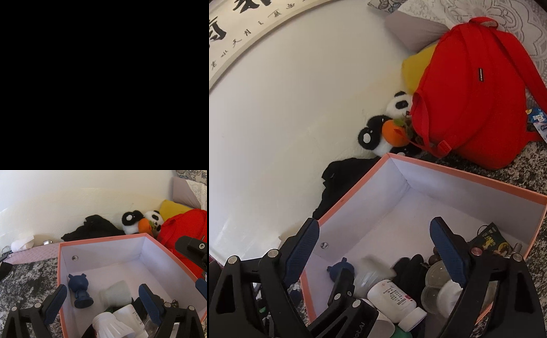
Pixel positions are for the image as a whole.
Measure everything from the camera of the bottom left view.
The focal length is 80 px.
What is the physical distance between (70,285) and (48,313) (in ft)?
0.63

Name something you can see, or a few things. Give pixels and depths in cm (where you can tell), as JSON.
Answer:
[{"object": "translucent white cup", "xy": [116, 294]}, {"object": "ribbed white screw-neck container", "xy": [110, 325], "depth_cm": 9.7}, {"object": "dark blue figurine", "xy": [80, 290], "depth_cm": 22.1}, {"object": "pink box", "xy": [103, 239]}]

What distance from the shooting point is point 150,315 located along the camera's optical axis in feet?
0.21

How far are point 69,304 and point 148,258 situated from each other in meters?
0.31

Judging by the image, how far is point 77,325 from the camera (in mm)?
153

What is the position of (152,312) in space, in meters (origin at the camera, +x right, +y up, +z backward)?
(0.052, -0.059, -0.061)

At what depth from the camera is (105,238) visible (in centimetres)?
26.7

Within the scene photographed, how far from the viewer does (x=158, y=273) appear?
0.25 metres

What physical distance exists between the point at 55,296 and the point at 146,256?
327 mm

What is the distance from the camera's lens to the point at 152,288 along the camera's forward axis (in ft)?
0.80

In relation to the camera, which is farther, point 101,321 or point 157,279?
point 157,279

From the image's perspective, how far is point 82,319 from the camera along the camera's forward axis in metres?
0.17

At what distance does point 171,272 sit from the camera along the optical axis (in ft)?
0.64

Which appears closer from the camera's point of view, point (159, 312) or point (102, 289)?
point (159, 312)

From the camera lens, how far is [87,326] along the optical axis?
15.3cm

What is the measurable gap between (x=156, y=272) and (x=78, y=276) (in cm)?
27.8

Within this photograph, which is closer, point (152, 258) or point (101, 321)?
point (101, 321)

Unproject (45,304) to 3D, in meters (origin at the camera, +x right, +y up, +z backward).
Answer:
(-0.057, -0.048, -0.057)
